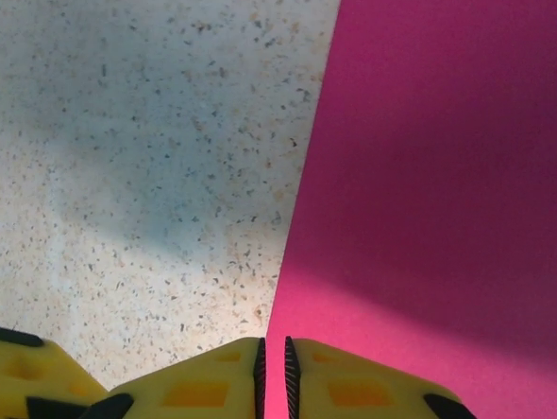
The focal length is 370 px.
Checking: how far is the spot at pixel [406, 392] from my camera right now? Maybe 62 mm.
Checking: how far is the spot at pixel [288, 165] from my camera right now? Maybe 127 mm.
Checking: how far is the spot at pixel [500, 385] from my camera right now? Maybe 101 mm.
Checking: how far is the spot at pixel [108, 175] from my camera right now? Maybe 182 mm.
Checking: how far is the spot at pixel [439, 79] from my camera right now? Maybe 98 mm.
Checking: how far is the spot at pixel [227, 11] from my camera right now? Maybe 130 mm.
